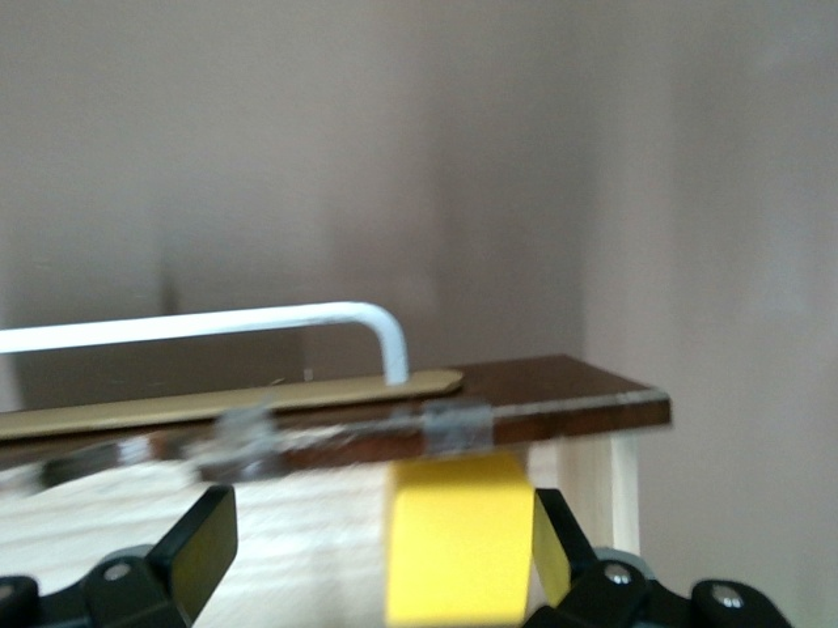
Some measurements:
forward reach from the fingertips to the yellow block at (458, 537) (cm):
4.5
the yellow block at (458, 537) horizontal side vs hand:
right
